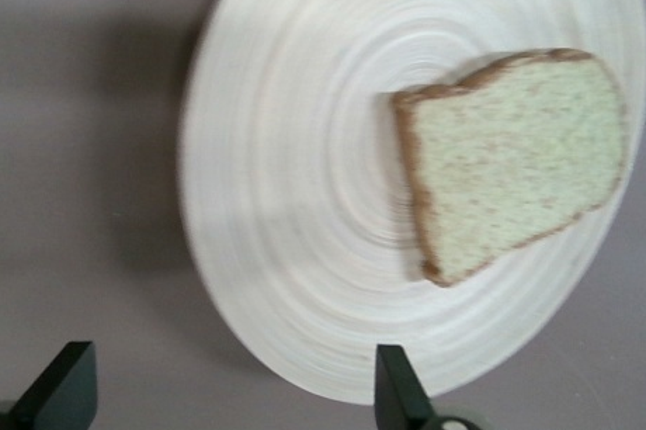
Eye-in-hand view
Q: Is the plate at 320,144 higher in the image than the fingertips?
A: Yes
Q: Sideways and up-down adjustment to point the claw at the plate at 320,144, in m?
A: Right by 0.037 m, up by 0.068 m
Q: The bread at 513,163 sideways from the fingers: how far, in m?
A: Right by 0.154 m
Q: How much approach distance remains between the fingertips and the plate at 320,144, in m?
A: 0.126 m
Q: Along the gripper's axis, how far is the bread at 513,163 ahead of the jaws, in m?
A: 0.160 m
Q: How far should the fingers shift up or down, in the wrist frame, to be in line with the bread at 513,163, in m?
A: Up by 0.056 m
